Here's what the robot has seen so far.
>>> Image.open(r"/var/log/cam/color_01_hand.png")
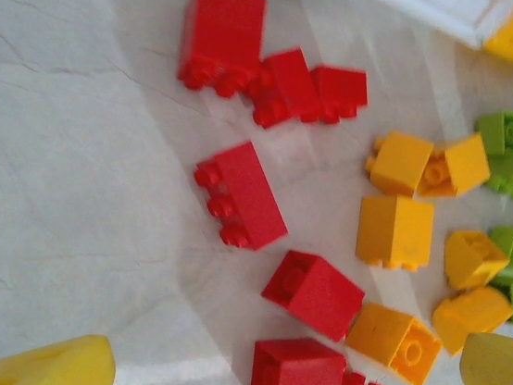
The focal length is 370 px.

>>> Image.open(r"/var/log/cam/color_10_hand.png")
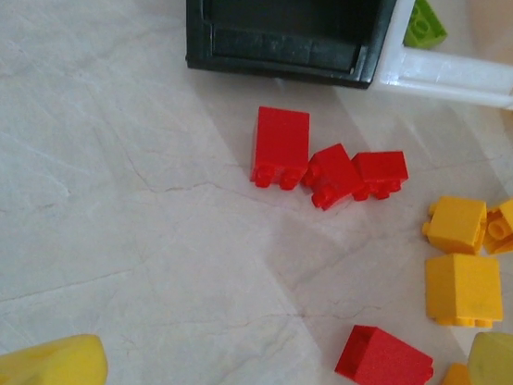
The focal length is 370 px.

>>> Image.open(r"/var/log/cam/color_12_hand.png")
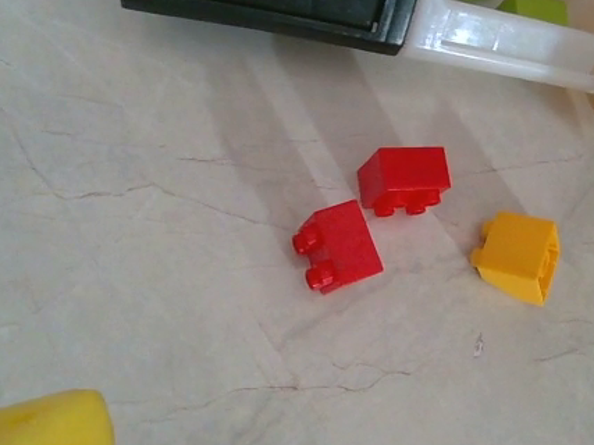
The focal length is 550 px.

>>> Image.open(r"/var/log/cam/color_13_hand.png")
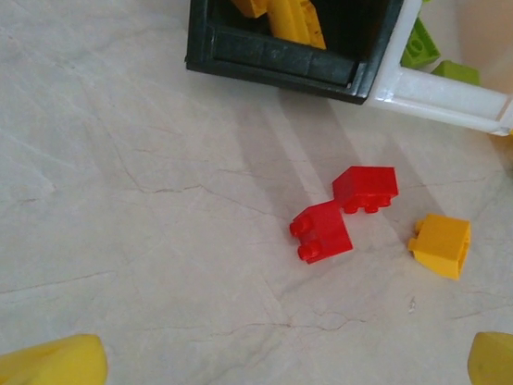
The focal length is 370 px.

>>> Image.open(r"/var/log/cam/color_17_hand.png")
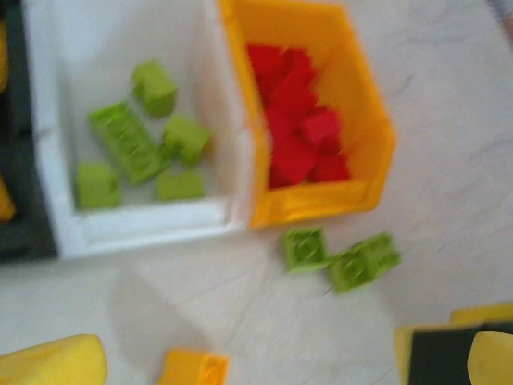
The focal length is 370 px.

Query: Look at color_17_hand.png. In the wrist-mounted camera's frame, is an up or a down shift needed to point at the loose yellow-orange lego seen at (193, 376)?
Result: down
